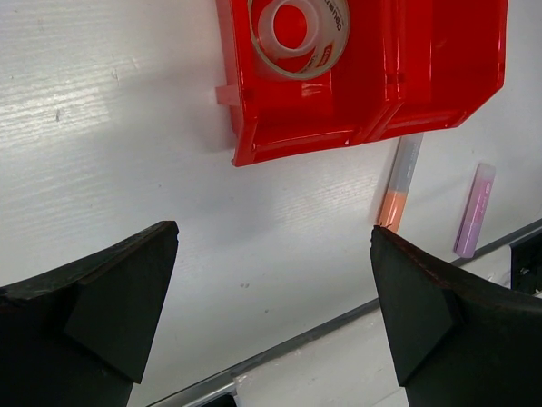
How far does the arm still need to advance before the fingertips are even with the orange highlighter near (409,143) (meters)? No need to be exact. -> 0.20 m
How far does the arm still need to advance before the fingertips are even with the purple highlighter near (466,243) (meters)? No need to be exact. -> 0.15 m
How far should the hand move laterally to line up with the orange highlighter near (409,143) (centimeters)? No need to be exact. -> right by 13 cm
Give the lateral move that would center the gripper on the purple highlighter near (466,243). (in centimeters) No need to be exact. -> right by 23 cm
